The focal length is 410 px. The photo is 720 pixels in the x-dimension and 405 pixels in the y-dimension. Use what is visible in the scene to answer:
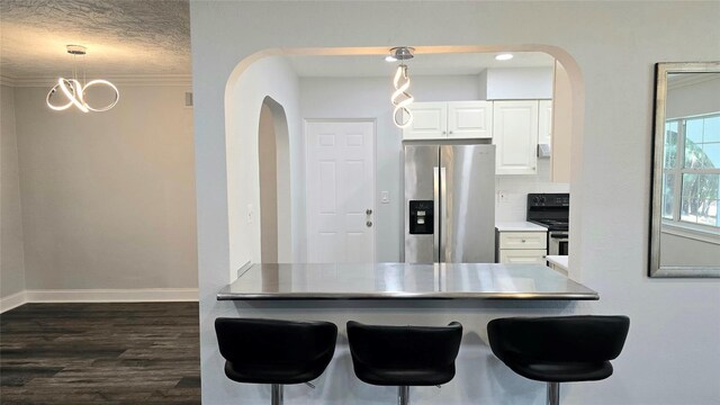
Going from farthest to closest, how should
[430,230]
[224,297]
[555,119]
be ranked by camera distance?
[430,230] → [555,119] → [224,297]

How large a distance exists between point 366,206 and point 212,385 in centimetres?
270

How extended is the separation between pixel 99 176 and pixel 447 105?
3731 millimetres

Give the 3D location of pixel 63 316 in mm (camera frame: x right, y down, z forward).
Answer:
(-2919, 1124, 4020)

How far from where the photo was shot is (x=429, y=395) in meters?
2.12

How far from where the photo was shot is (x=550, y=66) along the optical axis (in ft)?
13.3

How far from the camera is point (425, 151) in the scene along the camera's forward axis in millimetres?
3842

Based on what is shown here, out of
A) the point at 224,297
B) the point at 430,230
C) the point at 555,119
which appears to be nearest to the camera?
the point at 224,297

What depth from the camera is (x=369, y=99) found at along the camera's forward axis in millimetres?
4426

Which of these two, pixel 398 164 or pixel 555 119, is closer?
pixel 555 119

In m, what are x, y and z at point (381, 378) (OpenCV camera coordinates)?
(0.09, 0.71, 1.65)

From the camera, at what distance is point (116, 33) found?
286 centimetres

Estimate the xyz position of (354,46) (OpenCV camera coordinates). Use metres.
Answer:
(-0.03, -0.78, 2.03)

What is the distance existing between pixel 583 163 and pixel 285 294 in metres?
1.58

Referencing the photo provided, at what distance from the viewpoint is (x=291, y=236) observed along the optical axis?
3799mm

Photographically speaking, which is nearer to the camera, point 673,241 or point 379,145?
point 673,241

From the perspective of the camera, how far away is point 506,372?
2104 mm

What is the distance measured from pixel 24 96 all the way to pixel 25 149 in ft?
1.80

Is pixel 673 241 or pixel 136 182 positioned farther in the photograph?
pixel 136 182

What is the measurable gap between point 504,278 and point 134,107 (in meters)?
4.06

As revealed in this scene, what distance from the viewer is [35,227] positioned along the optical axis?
438 centimetres

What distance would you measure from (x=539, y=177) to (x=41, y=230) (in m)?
5.41

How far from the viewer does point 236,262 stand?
2.18m
